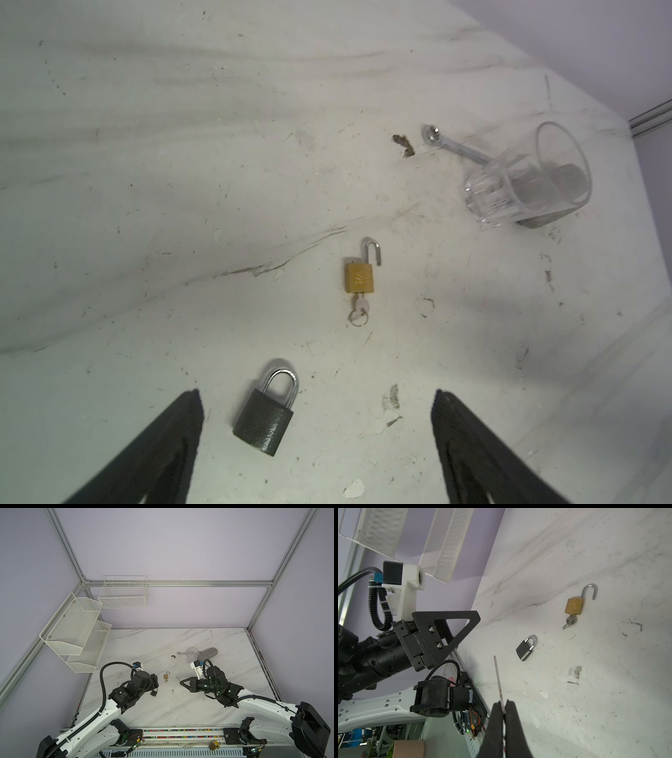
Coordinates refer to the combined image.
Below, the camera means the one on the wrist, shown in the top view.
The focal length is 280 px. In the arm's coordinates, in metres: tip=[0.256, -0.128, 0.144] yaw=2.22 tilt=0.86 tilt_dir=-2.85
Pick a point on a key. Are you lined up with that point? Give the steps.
Key: at (359, 305)
Spot straight below the gripper: (251, 380)
Error right in the picture ≈ 0.088 m
Error up in the picture ≈ 0.053 m
Picture right, in the arm's axes = (cos(yaw), sin(yaw)) = (cos(2.22), sin(2.22)) = (-0.605, 0.797)
Picture up, in the arm's axes = (-sin(yaw), cos(yaw)) = (-0.797, -0.605)
Move = error right · picture right + error up · picture up = 0.088 · (-0.605, 0.797) + 0.053 · (-0.797, -0.605) = (-0.095, 0.038) m
Target = tip + move = (0.256, -0.128) + (-0.095, 0.038) = (0.161, -0.090) m
Length of the move = √((-0.095)² + 0.038²) = 0.102 m
Lined up (within 0.02 m)? 0.102 ≥ 0.02, so no
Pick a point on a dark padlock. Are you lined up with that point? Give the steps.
Dark padlock: at (264, 421)
Spot straight below the gripper: (251, 380)
Error right in the picture ≈ 0.009 m
Error up in the picture ≈ -0.023 m
Picture right, in the arm's axes = (cos(yaw), sin(yaw)) = (cos(2.22), sin(2.22)) = (-0.605, 0.797)
Picture up, in the arm's axes = (-sin(yaw), cos(yaw)) = (-0.797, -0.605)
Move = error right · picture right + error up · picture up = 0.009 · (-0.605, 0.797) + (-0.023) · (-0.797, -0.605) = (0.013, 0.021) m
Target = tip + move = (0.256, -0.128) + (0.013, 0.021) = (0.269, -0.107) m
Length of the move = √(0.013² + 0.021²) = 0.025 m
Lined up (within 0.02 m)? 0.025 ≥ 0.02, so no
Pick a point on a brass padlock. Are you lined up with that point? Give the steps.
Brass padlock: at (359, 278)
Spot straight below the gripper: (251, 380)
Error right in the picture ≈ 0.085 m
Error up in the picture ≈ 0.075 m
Picture right, in the arm's axes = (cos(yaw), sin(yaw)) = (cos(2.22), sin(2.22)) = (-0.605, 0.797)
Picture up, in the arm's axes = (-sin(yaw), cos(yaw)) = (-0.797, -0.605)
Move = error right · picture right + error up · picture up = 0.085 · (-0.605, 0.797) + 0.075 · (-0.797, -0.605) = (-0.111, 0.022) m
Target = tip + move = (0.256, -0.128) + (-0.111, 0.022) = (0.145, -0.106) m
Length of the move = √((-0.111)² + 0.022²) = 0.113 m
Lined up (within 0.02 m)? 0.113 ≥ 0.02, so no
